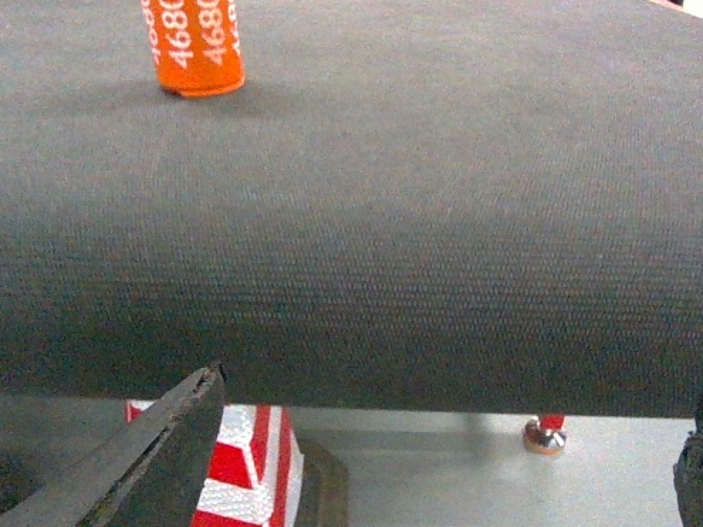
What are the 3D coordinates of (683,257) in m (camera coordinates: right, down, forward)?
(0.116, -0.002, 0.191)

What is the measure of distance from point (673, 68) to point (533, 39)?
121 mm

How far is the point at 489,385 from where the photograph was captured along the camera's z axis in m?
0.20

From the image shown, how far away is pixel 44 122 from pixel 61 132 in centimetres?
1.9

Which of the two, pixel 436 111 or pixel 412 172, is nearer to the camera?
pixel 412 172

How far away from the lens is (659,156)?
23.4 cm

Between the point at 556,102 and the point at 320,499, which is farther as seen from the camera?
the point at 320,499

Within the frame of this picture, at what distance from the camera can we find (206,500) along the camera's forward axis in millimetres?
747

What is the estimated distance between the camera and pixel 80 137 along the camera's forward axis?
25.6cm

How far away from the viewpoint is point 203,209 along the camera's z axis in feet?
0.66

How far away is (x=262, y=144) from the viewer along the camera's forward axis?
9.73 inches

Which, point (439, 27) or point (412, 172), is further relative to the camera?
point (439, 27)

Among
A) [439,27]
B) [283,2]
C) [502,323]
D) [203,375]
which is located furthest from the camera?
[283,2]

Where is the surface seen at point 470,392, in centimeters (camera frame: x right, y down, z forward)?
(4.4, 4.7, 20.6)

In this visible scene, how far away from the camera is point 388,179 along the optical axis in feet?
0.71

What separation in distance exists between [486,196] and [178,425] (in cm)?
15.2

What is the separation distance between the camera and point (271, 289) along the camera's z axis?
0.644 feet

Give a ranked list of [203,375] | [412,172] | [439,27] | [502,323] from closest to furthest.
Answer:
[203,375], [502,323], [412,172], [439,27]

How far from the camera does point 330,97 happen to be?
304 millimetres

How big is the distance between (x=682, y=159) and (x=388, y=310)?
145 mm

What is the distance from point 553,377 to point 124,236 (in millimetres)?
155

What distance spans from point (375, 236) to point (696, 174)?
0.441ft

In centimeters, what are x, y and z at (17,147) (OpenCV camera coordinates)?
(-14.0, -4.9, 24.7)
